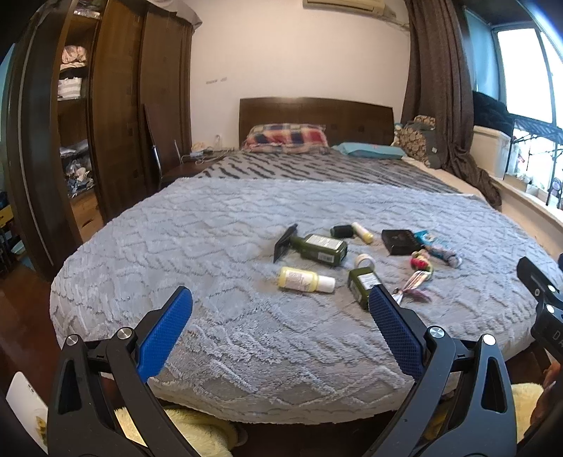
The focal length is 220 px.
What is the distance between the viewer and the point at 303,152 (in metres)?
1.511

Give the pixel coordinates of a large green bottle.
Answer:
(320, 248)

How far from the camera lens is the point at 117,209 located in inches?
43.71

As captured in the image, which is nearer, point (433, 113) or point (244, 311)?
point (244, 311)

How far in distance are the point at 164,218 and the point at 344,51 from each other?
6.813 ft

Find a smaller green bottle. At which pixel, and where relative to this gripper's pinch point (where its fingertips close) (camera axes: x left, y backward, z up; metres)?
(362, 285), offset (-0.109, -0.140, -0.044)

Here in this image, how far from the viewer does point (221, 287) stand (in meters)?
0.296

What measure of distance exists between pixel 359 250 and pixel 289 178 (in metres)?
0.608

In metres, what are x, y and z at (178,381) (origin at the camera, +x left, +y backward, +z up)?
(0.113, -0.169, -0.168)

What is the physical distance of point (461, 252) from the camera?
13.78 inches

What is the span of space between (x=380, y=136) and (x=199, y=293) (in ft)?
6.618

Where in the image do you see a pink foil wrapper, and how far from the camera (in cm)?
[415, 287], 26.8 cm

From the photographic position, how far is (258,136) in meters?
1.531

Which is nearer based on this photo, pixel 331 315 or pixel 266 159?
pixel 331 315

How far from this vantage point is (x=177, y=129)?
5.597 feet

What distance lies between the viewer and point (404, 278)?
308 millimetres

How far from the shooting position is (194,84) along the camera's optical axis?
1689mm

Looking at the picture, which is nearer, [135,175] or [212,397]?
[212,397]

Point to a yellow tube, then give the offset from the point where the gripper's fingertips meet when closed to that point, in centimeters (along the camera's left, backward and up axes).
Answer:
(362, 233), offset (-16.7, -29.7, 2.1)

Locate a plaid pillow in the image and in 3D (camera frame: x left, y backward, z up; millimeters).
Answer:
(287, 138), at (-37, -1514, 654)

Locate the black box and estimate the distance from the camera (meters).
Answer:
[399, 242], 0.380 meters

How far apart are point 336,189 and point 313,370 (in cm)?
62.1

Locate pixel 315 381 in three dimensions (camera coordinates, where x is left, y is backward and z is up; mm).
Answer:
(-36, -186, -165)
